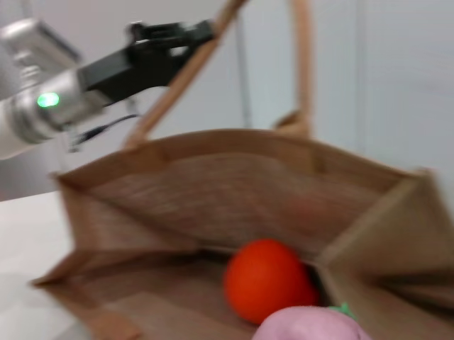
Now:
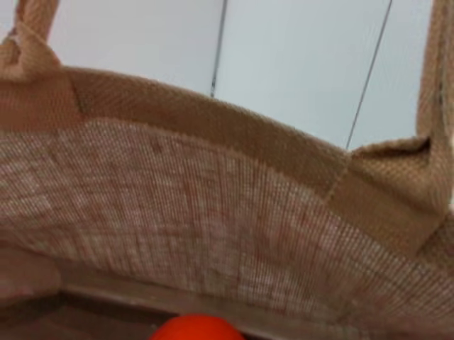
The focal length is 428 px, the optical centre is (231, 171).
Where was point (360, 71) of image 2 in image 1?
[358, 78]
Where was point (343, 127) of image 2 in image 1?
[356, 124]
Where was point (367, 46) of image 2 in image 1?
[358, 58]
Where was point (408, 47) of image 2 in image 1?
[386, 53]
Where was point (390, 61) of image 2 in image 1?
[377, 66]
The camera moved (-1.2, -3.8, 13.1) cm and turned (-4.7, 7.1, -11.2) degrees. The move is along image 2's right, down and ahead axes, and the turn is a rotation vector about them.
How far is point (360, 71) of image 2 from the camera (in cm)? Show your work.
Same point in image 1: (358, 78)
Lens distortion: small
Corrected for the turn = (358, 78) rotated by (4.7, -7.1, 11.2) degrees = (323, 65)
Parallax in x = 323 - 360 = -37 px
Pixels from centre = 323 - 231 = 92 px
Depth = (focal length * move right - pixels from centre * move ahead) / parallax = (428 * (-1.2) - 92 * 13.1) / (-37) = (-513.6 - 1205.2) / (-37) = -1718.8 / (-37) = 46.5 cm
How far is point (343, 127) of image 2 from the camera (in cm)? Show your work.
Same point in image 1: (356, 124)
Lens distortion: small
Corrected for the turn = (356, 124) rotated by (4.7, -7.1, 11.2) degrees = (311, 110)
Parallax in x = 311 - 343 = -32 px
Pixels from centre = 311 - 231 = 80 px
Depth = (focal length * move right - pixels from centre * move ahead) / parallax = (428 * (-1.2) - 80 * 13.1) / (-32) = (-513.6 - 1048) / (-32) = -1561.6 / (-32) = 48.8 cm
